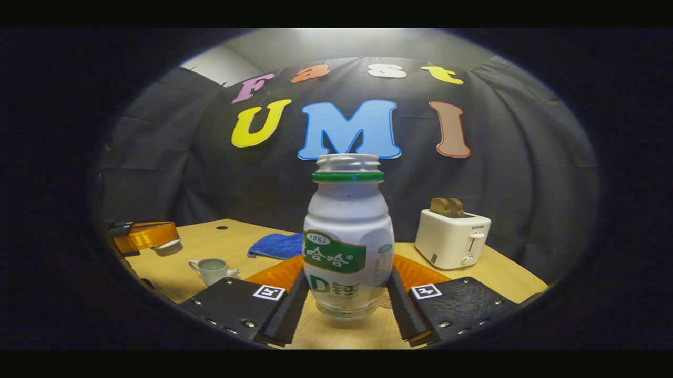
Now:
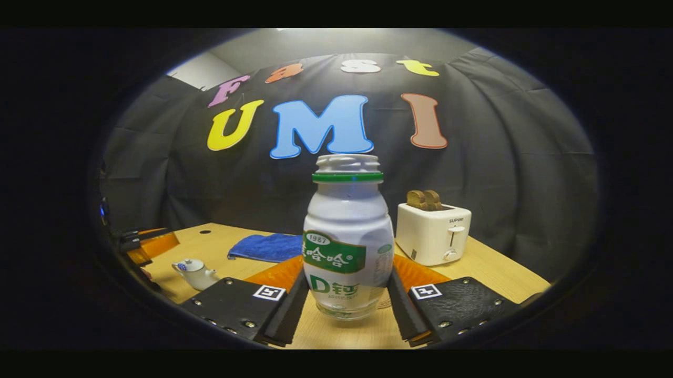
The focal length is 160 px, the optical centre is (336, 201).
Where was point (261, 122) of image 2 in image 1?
[289, 122]
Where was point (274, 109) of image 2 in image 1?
[303, 109]
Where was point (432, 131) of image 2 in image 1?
[457, 140]
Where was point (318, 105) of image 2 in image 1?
[347, 108]
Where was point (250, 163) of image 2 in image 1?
[276, 161]
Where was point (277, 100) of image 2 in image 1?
[305, 101]
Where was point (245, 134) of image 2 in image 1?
[272, 132]
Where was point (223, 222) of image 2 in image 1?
[241, 219]
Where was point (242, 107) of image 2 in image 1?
[268, 105]
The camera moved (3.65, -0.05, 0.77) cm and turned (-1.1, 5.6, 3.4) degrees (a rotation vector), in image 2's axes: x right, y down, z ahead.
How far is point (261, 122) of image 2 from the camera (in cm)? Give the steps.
In image 1: (289, 122)
Lens distortion: too large to triangulate
Depth by eye: about 49.8 cm
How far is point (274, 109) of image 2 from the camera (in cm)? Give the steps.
In image 1: (303, 109)
Lens distortion: too large to triangulate
Depth by eye: about 48.4 cm
